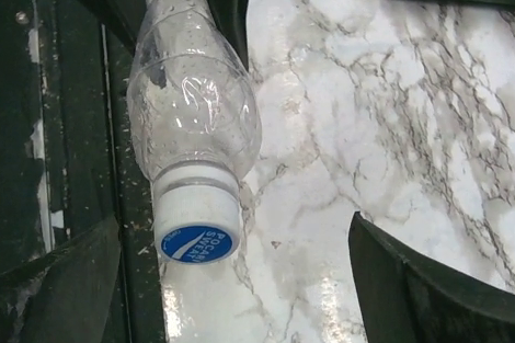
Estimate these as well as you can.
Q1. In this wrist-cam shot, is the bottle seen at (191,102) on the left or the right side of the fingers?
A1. left

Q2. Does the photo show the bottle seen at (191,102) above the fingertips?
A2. yes

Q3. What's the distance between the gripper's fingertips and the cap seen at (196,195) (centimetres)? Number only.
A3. 1.8

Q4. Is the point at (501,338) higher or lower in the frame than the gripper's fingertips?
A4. lower

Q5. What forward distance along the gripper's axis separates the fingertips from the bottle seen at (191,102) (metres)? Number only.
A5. 0.043

